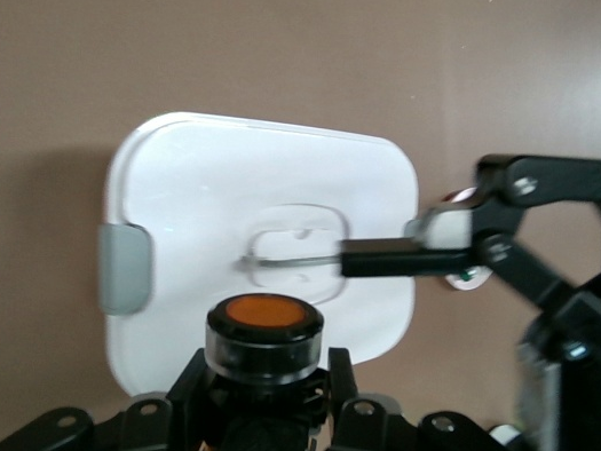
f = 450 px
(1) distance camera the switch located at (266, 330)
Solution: around 126 millimeters
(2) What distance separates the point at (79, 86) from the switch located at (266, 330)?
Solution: around 403 millimeters
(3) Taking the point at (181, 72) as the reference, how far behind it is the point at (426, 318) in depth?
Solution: around 277 millimeters
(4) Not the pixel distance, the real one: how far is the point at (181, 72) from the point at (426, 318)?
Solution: around 554 millimeters
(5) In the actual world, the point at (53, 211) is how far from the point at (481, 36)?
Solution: around 755 millimeters
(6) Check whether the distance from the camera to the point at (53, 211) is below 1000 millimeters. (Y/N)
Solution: Y
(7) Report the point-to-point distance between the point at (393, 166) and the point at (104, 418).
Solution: around 410 millimeters
